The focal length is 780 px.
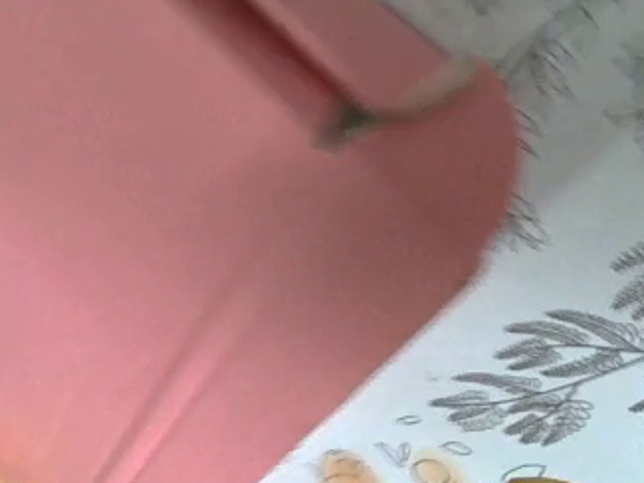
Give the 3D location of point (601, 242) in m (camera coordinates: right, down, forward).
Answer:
(0.048, 0.000, 0.138)

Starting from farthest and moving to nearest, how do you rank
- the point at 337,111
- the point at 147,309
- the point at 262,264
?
the point at 147,309 → the point at 262,264 → the point at 337,111

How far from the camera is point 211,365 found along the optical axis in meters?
0.161

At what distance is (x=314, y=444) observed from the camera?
0.660 ft

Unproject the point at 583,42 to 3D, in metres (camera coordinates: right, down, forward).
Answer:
(0.041, -0.031, 0.125)

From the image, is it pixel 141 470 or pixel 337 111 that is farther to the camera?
pixel 141 470

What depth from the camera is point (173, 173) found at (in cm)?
14.1

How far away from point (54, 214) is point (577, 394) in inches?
4.50

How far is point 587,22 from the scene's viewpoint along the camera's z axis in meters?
0.123

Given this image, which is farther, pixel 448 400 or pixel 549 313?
pixel 448 400

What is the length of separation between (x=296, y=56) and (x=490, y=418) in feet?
0.296

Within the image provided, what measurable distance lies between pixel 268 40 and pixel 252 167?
0.071 feet

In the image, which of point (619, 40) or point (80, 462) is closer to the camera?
point (619, 40)

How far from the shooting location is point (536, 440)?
164mm

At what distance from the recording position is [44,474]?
0.228 m

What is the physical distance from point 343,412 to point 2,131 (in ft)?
0.337

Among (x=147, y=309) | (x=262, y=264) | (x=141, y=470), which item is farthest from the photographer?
(x=141, y=470)

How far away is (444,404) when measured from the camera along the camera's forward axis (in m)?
0.173

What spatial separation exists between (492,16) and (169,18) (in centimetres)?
5.3

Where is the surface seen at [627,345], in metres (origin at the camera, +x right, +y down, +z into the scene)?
(0.055, 0.019, 0.144)

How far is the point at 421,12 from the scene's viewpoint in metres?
0.136

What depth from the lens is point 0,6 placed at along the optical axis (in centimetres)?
14.6

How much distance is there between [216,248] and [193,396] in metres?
0.042
